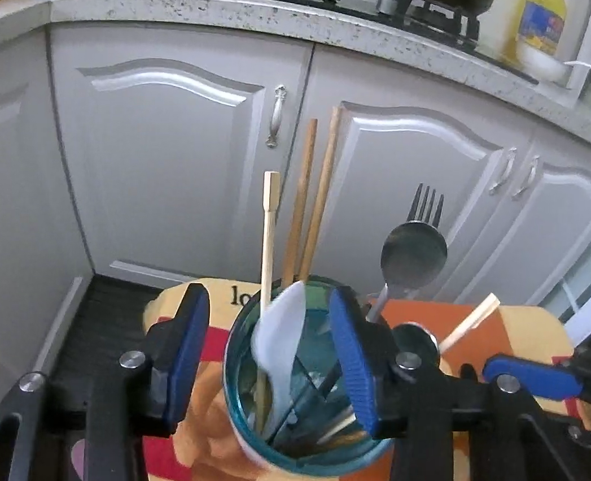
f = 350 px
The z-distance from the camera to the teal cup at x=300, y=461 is seventeen centimetres.
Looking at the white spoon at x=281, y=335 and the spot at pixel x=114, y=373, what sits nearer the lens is the spot at pixel x=114, y=373.
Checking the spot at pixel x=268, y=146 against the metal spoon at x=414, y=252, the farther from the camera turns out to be the spot at pixel x=268, y=146.
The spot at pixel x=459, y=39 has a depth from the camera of fifty-nine centimetres.
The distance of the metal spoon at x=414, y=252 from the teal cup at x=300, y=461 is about fourteen centimetres.
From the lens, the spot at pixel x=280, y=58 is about forty-six centimetres away.
